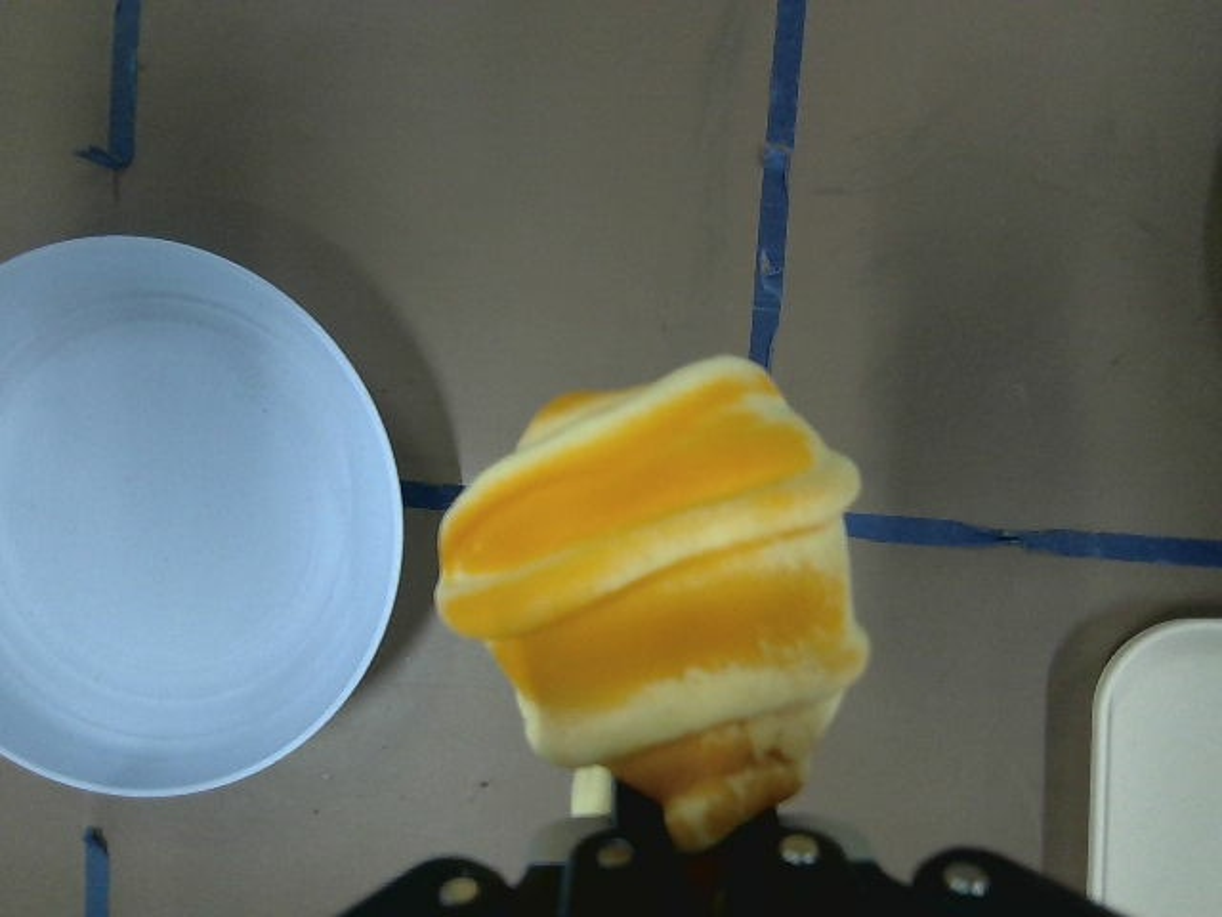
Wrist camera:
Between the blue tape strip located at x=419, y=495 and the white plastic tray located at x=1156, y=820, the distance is 295 millimeters.
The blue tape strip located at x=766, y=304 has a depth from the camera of 318 millimeters.
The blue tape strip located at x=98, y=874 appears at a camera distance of 351 millimeters.
